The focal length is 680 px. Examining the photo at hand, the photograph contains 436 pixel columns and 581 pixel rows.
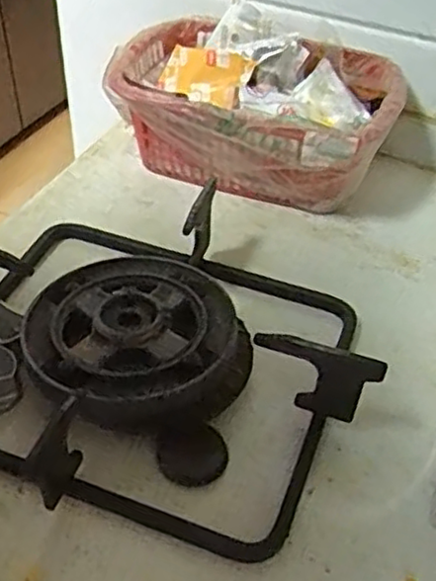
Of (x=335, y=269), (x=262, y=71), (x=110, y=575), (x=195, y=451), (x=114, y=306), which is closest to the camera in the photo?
(x=110, y=575)

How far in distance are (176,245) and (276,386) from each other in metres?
0.143

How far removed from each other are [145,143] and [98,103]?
22.5 centimetres

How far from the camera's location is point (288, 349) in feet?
1.218

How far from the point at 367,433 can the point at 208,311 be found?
4.61 inches

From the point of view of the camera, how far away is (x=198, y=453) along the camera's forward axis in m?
0.368

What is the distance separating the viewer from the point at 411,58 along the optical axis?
1.836 ft

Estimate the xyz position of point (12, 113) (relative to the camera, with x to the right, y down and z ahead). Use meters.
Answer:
(-0.603, -0.518, 2.033)

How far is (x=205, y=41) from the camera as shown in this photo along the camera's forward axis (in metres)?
0.596

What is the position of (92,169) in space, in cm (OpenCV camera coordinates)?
(-10.5, -10.1, 58.0)

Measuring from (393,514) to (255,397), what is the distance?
10.3 centimetres

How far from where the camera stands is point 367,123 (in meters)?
0.508

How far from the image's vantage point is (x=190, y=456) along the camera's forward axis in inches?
14.43

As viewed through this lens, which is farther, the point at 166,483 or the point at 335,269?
the point at 335,269

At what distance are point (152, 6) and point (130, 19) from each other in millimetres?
32

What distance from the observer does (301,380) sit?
0.406 meters

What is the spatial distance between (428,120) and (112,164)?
10.51 inches

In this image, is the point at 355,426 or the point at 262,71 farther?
the point at 262,71

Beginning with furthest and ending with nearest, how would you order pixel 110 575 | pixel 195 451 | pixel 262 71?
pixel 262 71 > pixel 195 451 > pixel 110 575

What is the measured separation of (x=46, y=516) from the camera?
0.348 meters

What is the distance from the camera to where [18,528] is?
345 mm

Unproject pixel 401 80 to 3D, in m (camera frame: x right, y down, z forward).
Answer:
(0.142, -0.162, 0.545)

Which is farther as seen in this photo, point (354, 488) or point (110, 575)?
point (354, 488)
